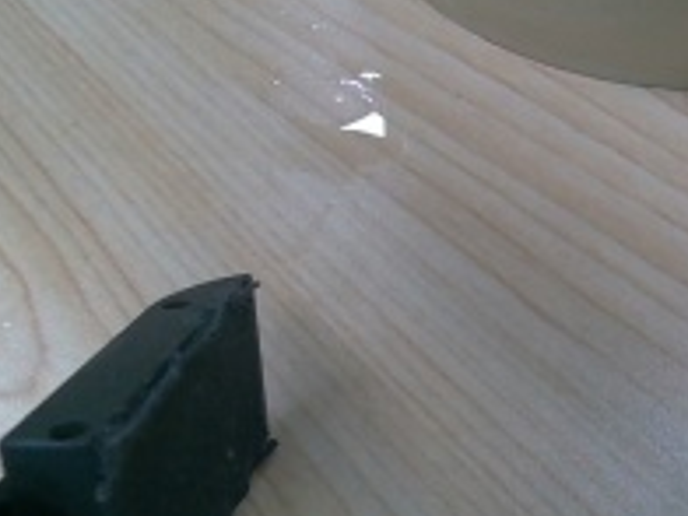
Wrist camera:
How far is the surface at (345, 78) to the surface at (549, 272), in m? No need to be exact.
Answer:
0.05 m
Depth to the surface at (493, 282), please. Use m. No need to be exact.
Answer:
0.11 m
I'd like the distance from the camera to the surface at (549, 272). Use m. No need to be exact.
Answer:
0.11 m
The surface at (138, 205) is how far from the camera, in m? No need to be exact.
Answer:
0.13 m
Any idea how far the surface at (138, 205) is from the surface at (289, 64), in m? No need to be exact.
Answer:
0.04 m
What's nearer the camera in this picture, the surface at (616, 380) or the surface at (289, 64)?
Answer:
The surface at (616, 380)
